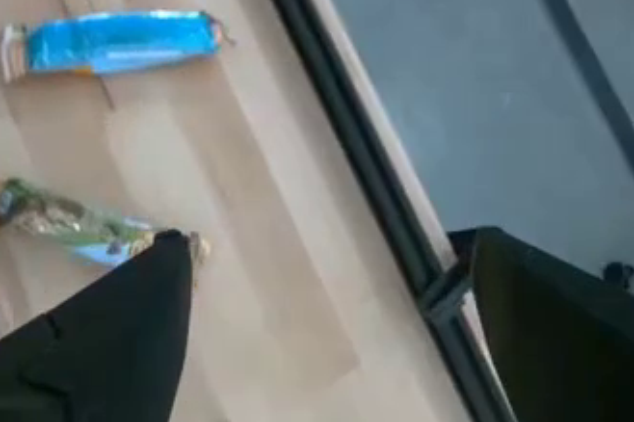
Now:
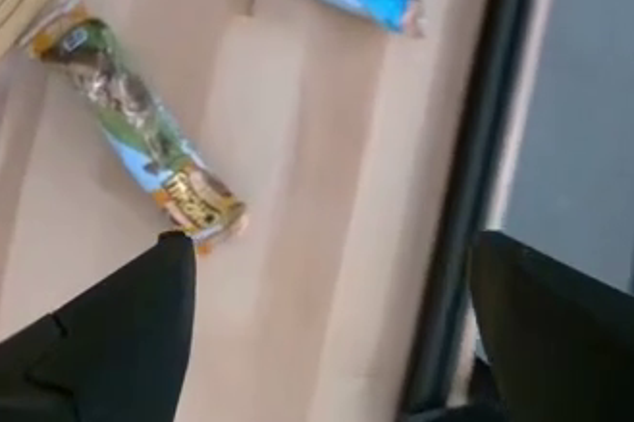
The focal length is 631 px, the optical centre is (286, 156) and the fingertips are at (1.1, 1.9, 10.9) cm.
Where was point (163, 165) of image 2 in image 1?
[120, 242]
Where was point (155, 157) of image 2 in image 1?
[111, 240]
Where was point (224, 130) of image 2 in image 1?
[149, 194]
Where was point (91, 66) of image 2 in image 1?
[27, 210]
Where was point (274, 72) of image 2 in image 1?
[157, 133]
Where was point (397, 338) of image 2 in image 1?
[378, 253]
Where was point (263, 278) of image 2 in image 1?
[251, 281]
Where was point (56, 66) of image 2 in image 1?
[5, 228]
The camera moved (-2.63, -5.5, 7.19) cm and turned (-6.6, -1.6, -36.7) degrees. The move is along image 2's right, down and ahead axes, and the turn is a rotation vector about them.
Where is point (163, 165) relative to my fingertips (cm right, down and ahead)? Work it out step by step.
In image 1: (120, 242)
Lens distortion: small
With the camera's turn undone = (120, 242) rotated by (6.6, 1.6, 36.7) degrees = (142, 64)
Disparity in y = 64 - 165 = -101 px
Pixels from centre = 64 - 156 = -92 px
Depth = (focal length · move down - pixels from centre · move ahead) / disparity = (631 · (-5.5) - (-92) · 7.19) / (-101) = (-3470.5 - (-661.48)) / (-101) = -2809.02 / (-101) = 27.8 cm
Right of the camera = (x - centre x) · depth / focal length = (163 - 286) · 27.8 / 631 = -5.4 cm
Down from the camera = (y - centre y) · depth / focal length = (165 - 156) · 27.8 / 631 = 0.4 cm
From the fingertips = (right, down, depth) - fingertips = (-5.4, 0.4, 27.8) - (1.1, 1.9, 10.9) = (-6.5, -1.5, 16.9) cm
If I closed now, would that point be between the fingertips? no
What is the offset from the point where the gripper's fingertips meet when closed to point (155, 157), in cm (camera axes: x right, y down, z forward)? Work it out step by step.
In image 1: (111, 240)
Lens distortion: small
With the camera's turn undone = (111, 240) rotated by (6.6, 1.6, 36.7) degrees = (136, 57)
Disparity in y = 57 - 157 = -100 px
Pixels from centre = 57 - 156 = -99 px
Depth = (focal length · move down - pixels from centre · move ahead) / disparity = (631 · (-5.5) - (-99) · 7.19) / (-100) = (-3470.5 - (-711.81)) / (-100) = -2758.69 / (-100) = 27.6 cm
Right of the camera = (x - centre x) · depth / focal length = (155 - 286) · 27.6 / 631 = -5.7 cm
Down from the camera = (y - centre y) · depth / focal length = (157 - 156) · 27.6 / 631 = 0.0 cm
From the fingertips = (right, down, depth) - fingertips = (-5.7, 0.0, 27.6) - (1.1, 1.9, 10.9) = (-6.8, -1.9, 16.7) cm
If I closed now, would that point be between the fingertips? no
